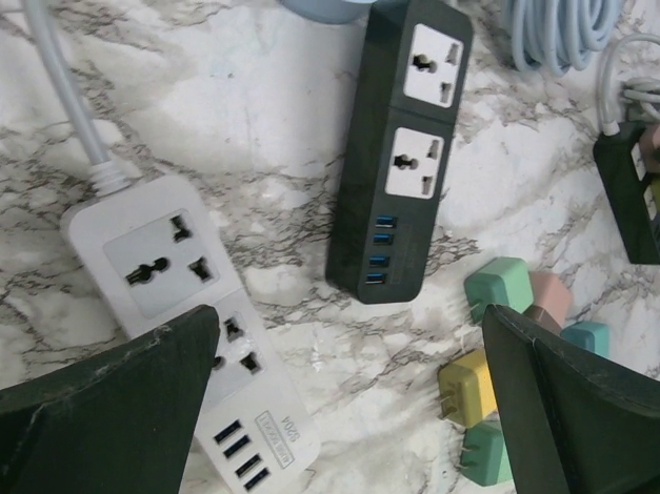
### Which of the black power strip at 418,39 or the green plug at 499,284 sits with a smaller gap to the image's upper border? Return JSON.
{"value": "the black power strip"}

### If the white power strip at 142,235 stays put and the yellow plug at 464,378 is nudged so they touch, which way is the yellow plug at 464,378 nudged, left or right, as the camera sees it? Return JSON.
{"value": "left"}

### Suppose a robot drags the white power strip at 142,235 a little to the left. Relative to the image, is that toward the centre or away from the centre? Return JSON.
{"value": "away from the centre"}

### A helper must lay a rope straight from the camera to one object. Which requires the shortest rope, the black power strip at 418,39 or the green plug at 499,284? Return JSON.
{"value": "the black power strip"}

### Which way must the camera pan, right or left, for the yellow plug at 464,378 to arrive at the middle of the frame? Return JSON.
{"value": "right"}

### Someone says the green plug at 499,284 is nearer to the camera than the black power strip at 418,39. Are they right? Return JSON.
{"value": "no"}

